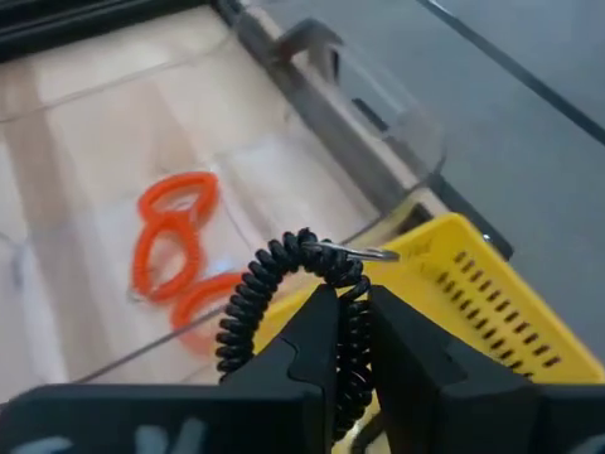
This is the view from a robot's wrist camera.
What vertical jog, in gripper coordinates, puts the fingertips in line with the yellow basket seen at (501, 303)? down: 5.9 cm
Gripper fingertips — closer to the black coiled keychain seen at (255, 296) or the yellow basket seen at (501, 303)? black coiled keychain
